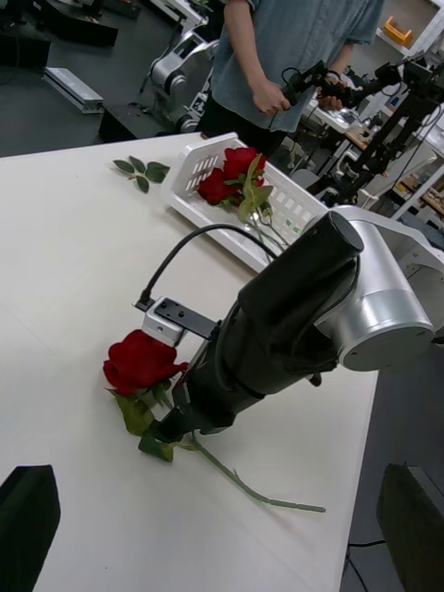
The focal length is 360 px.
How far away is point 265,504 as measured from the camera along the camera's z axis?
1.343 feet

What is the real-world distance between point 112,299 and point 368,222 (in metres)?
0.341

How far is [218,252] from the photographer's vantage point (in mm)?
703

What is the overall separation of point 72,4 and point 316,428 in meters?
4.072

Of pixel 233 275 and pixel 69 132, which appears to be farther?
pixel 69 132

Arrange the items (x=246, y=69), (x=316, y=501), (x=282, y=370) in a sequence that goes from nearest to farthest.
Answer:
(x=282, y=370) → (x=316, y=501) → (x=246, y=69)

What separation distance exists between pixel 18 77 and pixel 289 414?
273.5cm

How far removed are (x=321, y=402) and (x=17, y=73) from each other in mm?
2775

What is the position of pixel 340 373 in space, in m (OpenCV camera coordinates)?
(0.214, 0.137, 0.642)

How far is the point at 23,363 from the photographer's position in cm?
38.1

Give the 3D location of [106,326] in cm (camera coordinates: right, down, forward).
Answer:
(-14.5, 4.0, 46.4)

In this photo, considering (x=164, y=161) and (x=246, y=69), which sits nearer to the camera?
(x=164, y=161)

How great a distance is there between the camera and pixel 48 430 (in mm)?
350

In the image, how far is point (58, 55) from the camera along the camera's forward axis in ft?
9.274

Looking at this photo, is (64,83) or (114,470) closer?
(114,470)

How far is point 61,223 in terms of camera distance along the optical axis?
1.790 ft

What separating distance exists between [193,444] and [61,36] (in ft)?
12.331

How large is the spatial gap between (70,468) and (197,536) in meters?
0.140

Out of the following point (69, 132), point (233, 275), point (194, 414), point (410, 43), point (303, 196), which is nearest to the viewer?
point (194, 414)

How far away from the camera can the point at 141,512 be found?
1.123ft

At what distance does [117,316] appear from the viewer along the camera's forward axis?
0.481m

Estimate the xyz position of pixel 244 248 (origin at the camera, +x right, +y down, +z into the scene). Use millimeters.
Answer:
(46, -89, 674)

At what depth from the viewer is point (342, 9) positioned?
1.066 metres
